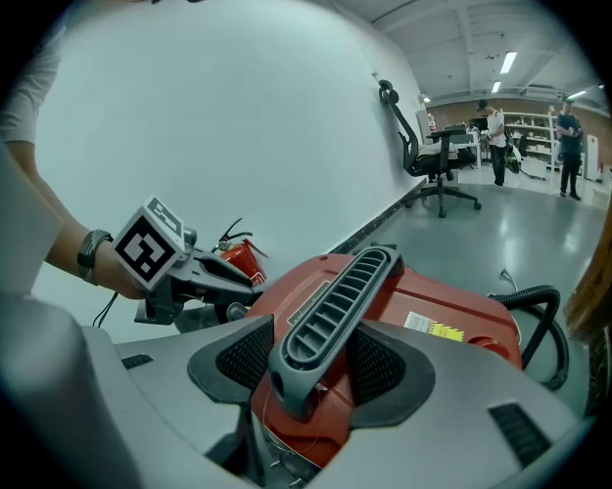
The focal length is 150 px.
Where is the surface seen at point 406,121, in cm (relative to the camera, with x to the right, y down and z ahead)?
(74.9, -92.5, 77.7)

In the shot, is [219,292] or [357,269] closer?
[357,269]

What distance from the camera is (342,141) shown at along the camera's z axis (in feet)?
2.480

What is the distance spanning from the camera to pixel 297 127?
60.1 centimetres

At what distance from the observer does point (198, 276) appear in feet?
0.523

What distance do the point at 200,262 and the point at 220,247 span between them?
0.952 feet

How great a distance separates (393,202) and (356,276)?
1367 mm

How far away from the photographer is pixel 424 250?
0.703 m

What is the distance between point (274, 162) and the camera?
0.590 meters

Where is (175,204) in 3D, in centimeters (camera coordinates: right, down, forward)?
(-46.8, -14.2, 42.4)

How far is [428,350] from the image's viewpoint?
4.9 cm

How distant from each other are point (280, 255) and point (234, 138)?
546mm

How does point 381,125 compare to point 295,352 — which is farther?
point 381,125

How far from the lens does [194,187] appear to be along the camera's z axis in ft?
1.471

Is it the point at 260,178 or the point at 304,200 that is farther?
the point at 304,200

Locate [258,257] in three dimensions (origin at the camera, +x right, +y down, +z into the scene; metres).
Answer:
(-0.195, 0.055, 0.597)

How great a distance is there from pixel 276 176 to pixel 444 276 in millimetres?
890

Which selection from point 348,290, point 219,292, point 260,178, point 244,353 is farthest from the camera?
point 260,178

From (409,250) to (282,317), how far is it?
2.903 feet

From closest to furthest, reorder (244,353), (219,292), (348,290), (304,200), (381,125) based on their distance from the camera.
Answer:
1. (244,353)
2. (348,290)
3. (219,292)
4. (304,200)
5. (381,125)

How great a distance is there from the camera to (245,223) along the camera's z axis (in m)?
0.581

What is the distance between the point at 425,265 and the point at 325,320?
792mm

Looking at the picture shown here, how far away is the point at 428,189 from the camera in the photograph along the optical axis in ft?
3.671
